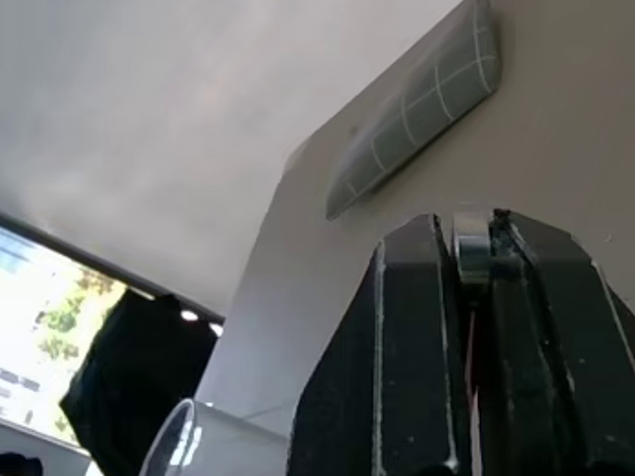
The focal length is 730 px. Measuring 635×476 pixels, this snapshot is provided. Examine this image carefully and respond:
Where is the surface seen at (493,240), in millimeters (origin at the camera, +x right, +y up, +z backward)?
(20, 0, -83)

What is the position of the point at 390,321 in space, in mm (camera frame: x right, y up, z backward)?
(7, -8, -70)

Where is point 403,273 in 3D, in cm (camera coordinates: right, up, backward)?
(0.9, -0.4, -7.6)

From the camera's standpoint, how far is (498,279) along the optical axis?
0.249 ft

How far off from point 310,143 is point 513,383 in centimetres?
85.4

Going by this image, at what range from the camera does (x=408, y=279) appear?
7.5 cm

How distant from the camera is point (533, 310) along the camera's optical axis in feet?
0.234

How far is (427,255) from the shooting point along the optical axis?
3.10 inches

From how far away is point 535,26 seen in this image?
1.679ft

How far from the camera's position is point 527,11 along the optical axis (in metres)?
0.536

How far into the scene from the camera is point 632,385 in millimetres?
62

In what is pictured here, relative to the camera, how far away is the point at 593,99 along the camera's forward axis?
1.322 ft

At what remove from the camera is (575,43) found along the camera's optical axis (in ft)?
1.473
